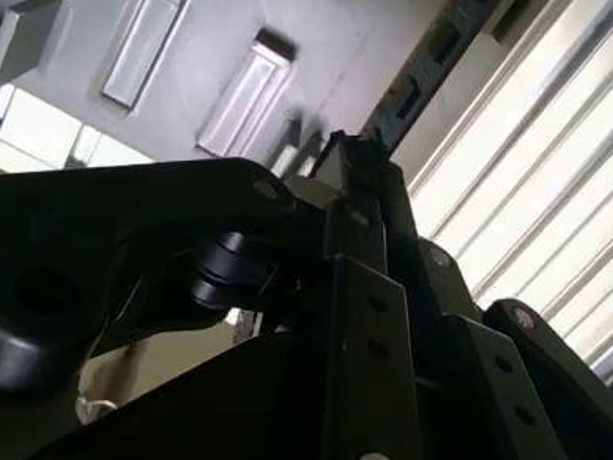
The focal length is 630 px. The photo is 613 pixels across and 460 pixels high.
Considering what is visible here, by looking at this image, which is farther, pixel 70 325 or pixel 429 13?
pixel 429 13

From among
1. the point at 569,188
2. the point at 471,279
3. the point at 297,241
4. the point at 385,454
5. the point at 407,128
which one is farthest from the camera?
the point at 471,279

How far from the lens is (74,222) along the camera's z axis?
8.4 cm

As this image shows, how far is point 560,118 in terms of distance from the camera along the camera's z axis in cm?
26.4

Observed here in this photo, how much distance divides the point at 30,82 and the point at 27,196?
20.3 cm

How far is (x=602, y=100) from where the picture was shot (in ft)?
0.85

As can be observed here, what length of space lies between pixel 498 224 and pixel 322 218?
0.637 feet

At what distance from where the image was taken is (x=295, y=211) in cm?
11.2

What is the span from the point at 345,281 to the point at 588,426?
0.04 metres

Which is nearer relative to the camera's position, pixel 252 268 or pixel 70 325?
pixel 70 325

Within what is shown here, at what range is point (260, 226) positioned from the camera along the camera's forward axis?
10.4 cm

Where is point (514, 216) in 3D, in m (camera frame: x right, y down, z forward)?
(0.098, -0.006, 0.289)

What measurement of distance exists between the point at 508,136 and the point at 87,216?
223 mm

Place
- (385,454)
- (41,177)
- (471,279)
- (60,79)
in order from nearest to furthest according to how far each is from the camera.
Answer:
(385,454) → (41,177) → (60,79) → (471,279)

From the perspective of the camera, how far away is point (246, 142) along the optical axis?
0.27 meters

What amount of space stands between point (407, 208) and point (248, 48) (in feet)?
0.45

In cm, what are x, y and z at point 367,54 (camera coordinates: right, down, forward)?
(2.5, -7.1, 24.8)

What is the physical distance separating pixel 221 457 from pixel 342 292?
3.0 cm

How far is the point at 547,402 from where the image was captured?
0.330 feet

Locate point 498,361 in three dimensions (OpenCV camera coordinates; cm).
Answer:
(2.9, 2.0, 9.2)

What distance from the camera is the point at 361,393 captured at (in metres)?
0.07

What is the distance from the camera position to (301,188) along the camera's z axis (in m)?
0.13

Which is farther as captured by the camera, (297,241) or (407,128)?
(407,128)
